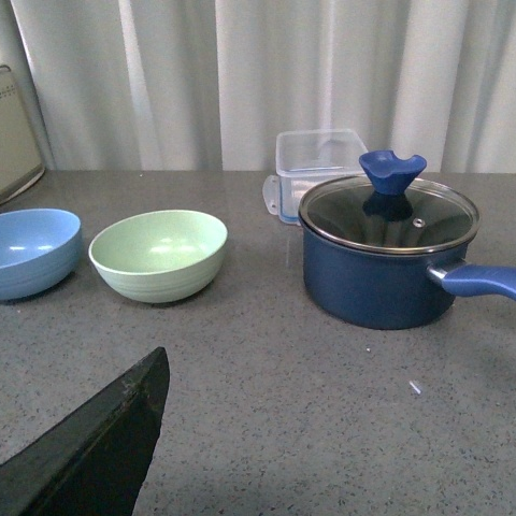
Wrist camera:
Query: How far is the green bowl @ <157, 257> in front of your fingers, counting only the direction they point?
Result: around 34.8 cm
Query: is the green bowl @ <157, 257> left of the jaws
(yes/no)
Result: yes
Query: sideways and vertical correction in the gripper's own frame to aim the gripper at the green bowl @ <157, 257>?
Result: left: 17.4 cm / down: 16.8 cm
